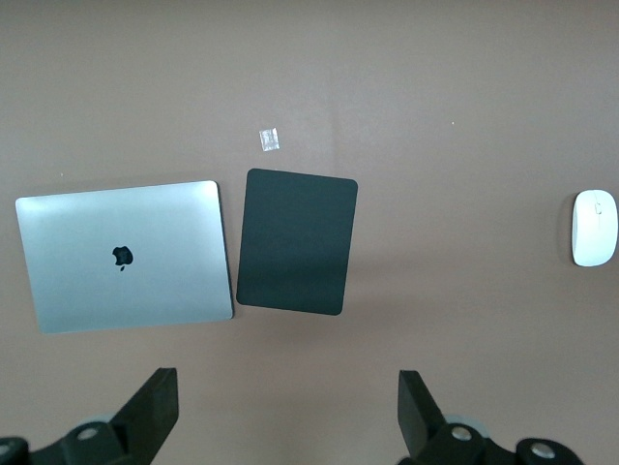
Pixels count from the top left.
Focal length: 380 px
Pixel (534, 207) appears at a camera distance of 54.7cm.
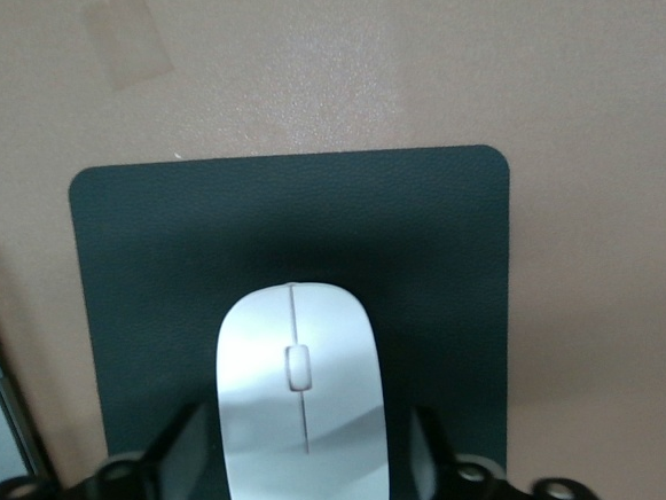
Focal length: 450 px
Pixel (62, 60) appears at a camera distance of 15.4cm.
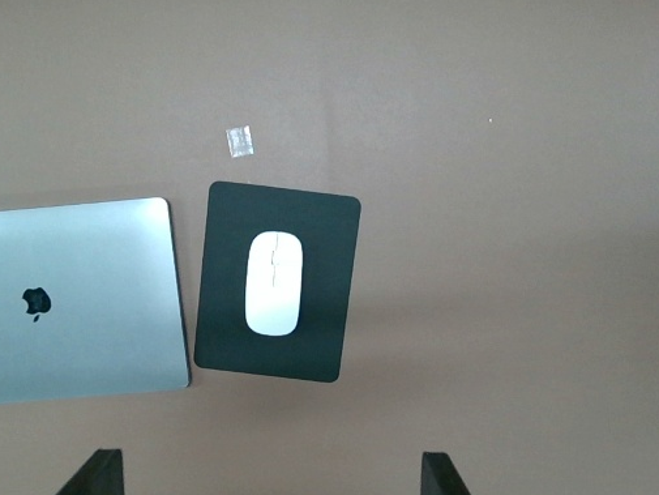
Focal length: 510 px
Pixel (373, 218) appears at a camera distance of 54.7cm.
